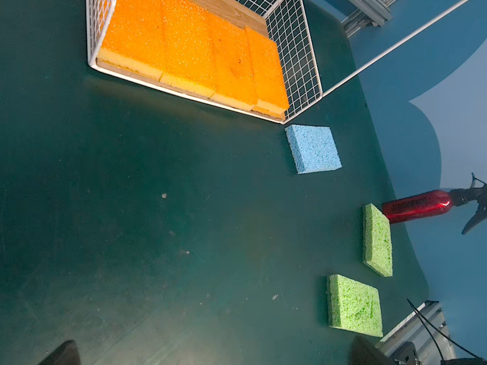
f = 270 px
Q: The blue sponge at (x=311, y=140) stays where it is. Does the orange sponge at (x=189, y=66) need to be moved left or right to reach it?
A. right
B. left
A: A. right
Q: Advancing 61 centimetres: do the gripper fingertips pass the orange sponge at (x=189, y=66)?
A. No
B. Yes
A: B. Yes
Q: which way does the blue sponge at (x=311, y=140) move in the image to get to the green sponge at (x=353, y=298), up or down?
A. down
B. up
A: A. down
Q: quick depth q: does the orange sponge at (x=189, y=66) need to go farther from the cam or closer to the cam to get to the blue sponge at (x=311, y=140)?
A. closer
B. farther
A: B. farther
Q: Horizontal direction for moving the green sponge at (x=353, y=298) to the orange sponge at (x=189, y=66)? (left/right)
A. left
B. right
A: A. left
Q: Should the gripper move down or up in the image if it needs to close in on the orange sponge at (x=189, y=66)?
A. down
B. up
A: B. up
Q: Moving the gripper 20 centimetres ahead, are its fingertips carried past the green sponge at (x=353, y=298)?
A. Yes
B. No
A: B. No
